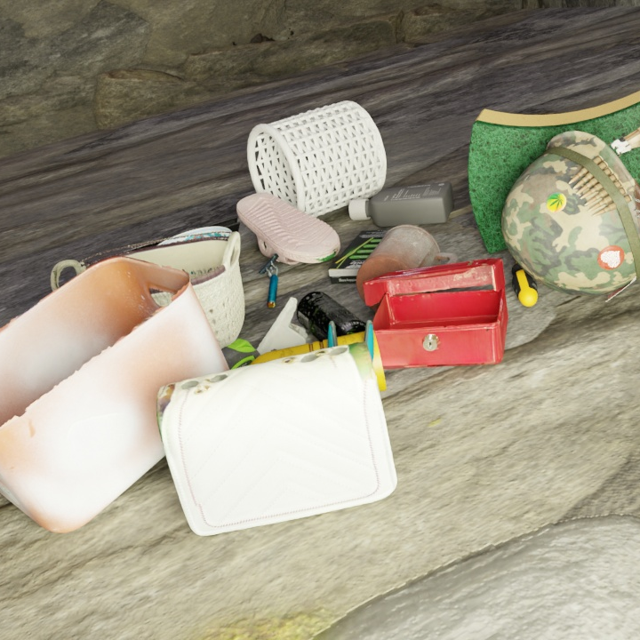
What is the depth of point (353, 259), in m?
1.24
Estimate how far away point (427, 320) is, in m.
0.91
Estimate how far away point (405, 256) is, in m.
1.04
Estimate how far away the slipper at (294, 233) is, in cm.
135.3
